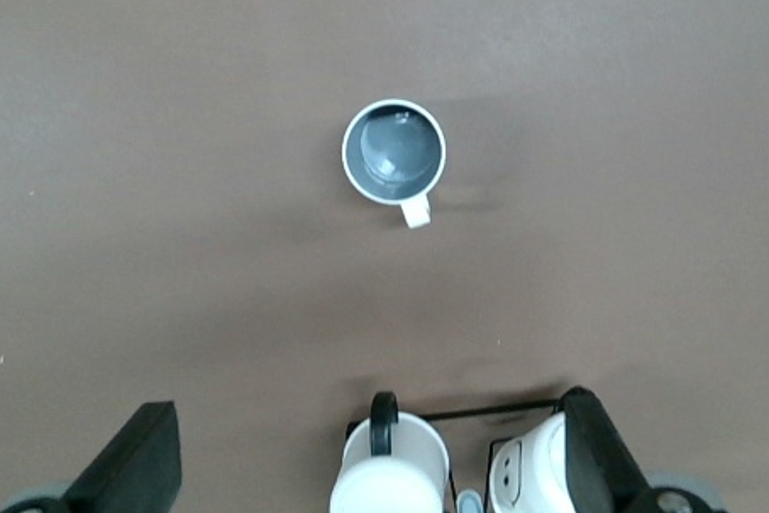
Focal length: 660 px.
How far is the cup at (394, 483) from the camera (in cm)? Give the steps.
Physical size ~ 8.1 cm
Edges: (340, 469), (443, 497)
Size in pixels = sqrt((443 - 340)**2 + (497 - 469)**2) = 107 px
Depth = focal length * physical size / size in pixels = 660 * 8.1 / 107 = 50.0 cm
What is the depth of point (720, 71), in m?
0.588
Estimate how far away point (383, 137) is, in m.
0.591
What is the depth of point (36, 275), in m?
0.635
